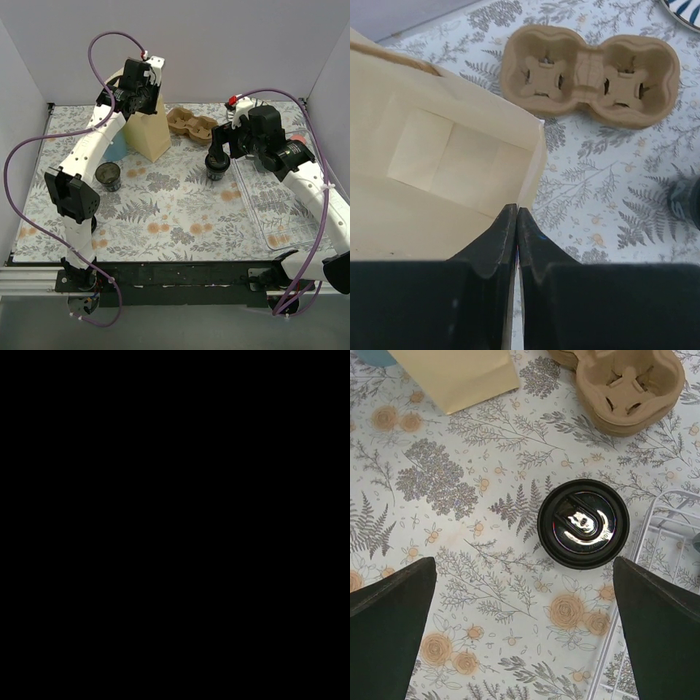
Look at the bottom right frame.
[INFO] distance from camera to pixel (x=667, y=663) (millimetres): 91
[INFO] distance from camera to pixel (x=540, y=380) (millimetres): 438
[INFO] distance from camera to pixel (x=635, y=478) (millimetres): 406
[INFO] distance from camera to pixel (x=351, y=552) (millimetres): 432
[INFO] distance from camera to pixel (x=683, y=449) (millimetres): 405
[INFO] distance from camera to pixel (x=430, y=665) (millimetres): 401
